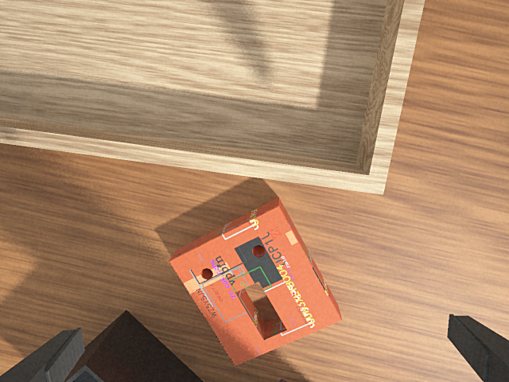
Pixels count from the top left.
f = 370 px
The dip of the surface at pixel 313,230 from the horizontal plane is 0°.
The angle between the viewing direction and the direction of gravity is 14°.
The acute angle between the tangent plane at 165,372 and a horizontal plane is 90°.
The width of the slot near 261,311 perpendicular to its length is 1.4 centimetres.
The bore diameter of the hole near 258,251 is 0.7 centimetres.
